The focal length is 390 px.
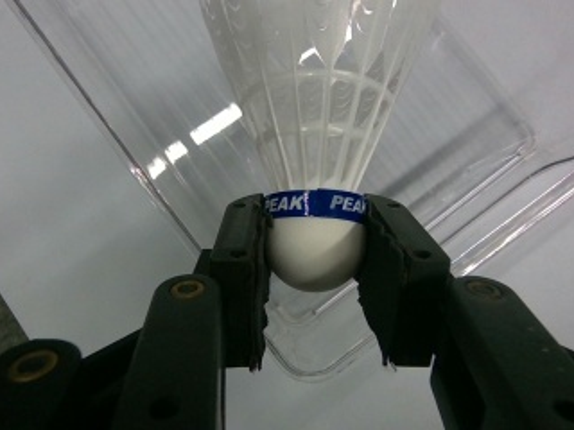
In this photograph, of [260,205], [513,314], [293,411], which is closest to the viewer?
[513,314]

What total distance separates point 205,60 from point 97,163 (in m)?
0.07

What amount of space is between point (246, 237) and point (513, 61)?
185 mm

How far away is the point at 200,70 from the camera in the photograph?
0.625 ft

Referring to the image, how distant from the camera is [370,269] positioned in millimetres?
94

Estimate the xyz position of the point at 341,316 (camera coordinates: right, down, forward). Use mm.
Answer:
(25, 48, 183)

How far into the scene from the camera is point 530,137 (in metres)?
0.19

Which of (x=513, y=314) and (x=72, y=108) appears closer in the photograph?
(x=513, y=314)

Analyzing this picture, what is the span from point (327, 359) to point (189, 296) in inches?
5.09

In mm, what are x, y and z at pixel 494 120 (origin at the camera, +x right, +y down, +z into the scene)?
(102, -46, 194)

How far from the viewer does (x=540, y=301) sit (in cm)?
18.6

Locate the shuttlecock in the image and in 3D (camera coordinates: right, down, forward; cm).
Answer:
(318, 117), at (0.7, -2.2, 8.7)

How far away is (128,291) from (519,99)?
0.21 m

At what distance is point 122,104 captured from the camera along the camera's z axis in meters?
0.19

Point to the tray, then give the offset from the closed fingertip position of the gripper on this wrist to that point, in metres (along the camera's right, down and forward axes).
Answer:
[167, 151], offset (-0.064, -0.038, 0.073)

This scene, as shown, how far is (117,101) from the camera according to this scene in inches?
7.38

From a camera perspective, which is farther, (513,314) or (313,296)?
(313,296)

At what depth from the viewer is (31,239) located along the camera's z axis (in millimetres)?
180

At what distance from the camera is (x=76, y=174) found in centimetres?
18.4
